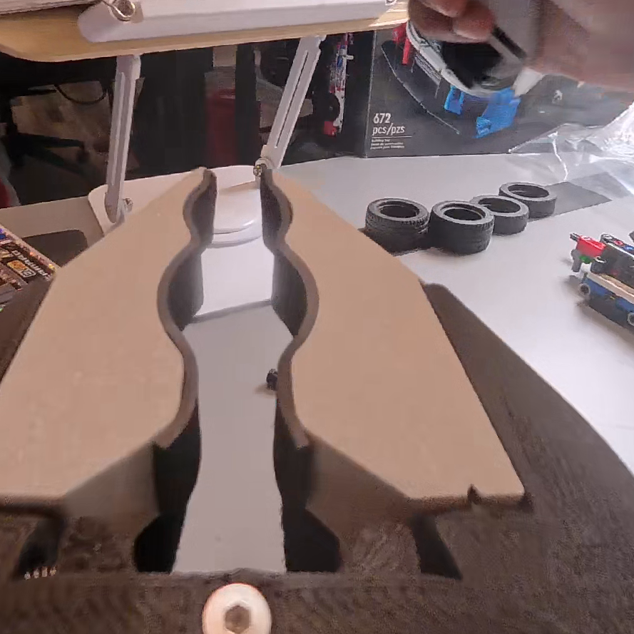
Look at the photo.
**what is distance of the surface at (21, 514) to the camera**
6.3 centimetres

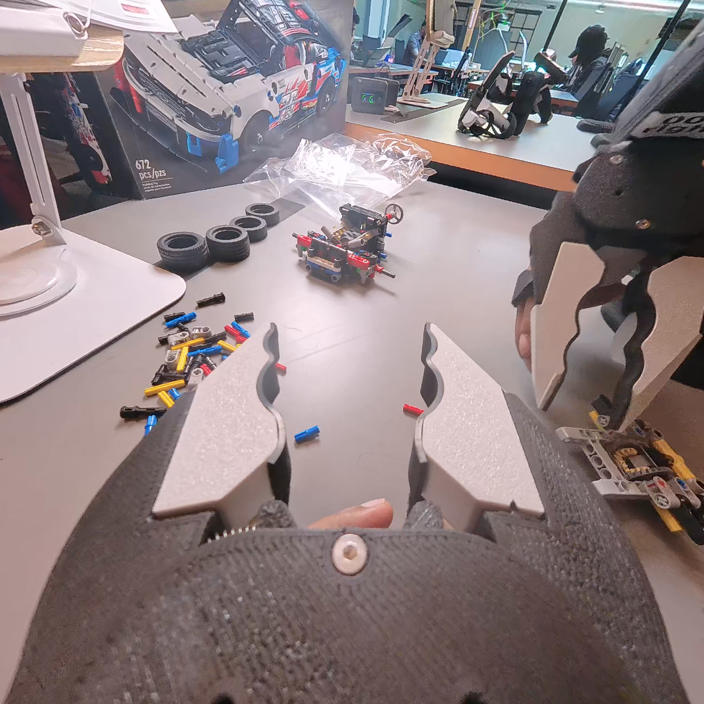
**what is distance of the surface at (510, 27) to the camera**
424.1 centimetres

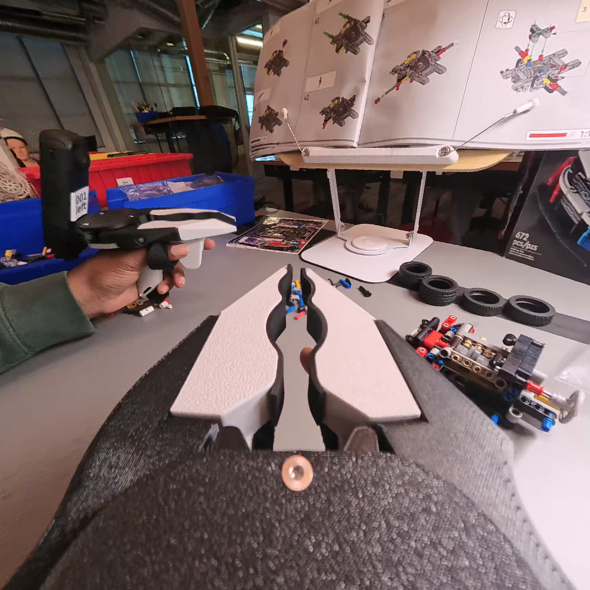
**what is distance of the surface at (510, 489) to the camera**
5.2 centimetres

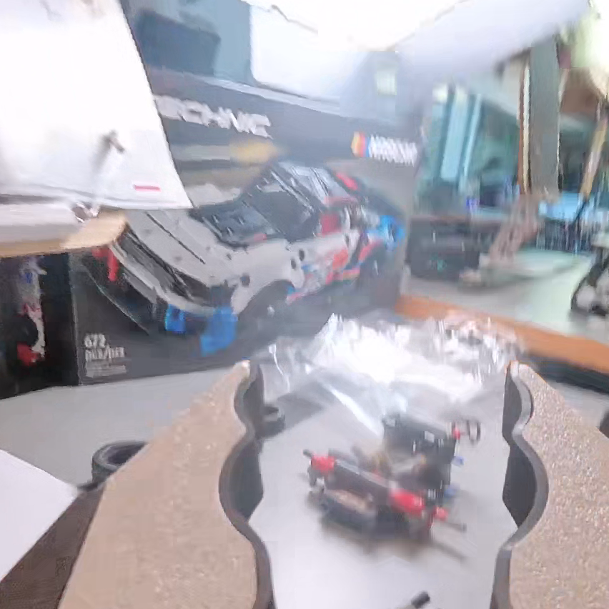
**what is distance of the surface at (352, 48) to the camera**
71.4 centimetres

